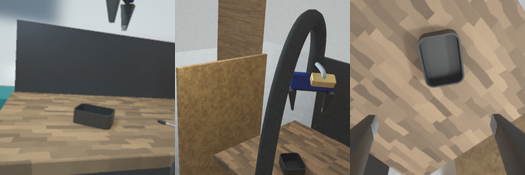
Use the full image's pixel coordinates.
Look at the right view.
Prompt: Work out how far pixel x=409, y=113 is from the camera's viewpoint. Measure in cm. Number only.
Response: 48.3

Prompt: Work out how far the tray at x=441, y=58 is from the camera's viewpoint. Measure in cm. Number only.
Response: 41.7

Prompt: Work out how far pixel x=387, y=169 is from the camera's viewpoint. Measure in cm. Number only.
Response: 80.1

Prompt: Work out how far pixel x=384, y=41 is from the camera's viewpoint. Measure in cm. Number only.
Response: 39.9

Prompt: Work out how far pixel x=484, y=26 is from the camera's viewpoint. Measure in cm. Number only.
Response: 39.3

